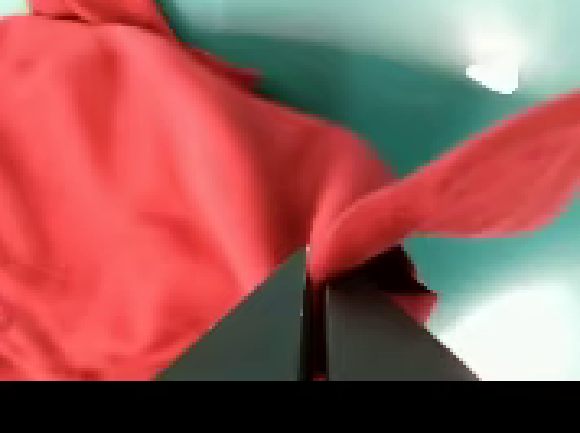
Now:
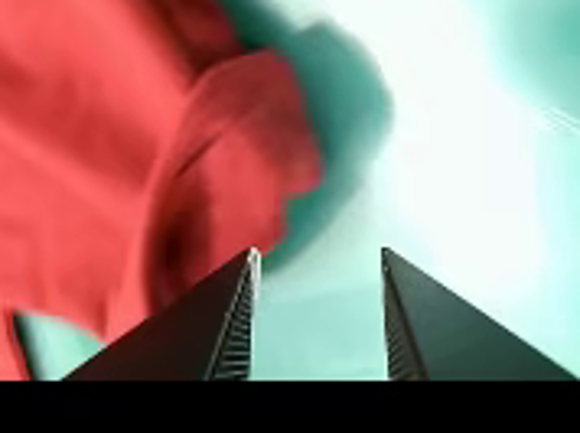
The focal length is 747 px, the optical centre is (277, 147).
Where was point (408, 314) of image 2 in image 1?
on the gripper
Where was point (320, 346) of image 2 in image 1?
out of view
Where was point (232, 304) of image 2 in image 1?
on the gripper
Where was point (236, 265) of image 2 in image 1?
on the gripper
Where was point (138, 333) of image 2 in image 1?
on the gripper
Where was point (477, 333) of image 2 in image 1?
on the gripper
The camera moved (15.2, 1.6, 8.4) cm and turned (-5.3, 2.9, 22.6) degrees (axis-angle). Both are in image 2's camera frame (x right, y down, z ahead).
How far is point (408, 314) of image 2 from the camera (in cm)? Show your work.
Match in image 1: it moves with the camera, so can't triangulate
Depth ≈ 13.6 cm
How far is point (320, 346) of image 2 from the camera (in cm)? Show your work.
Match in image 1: out of view, so can't triangulate
Depth ≈ 28.6 cm
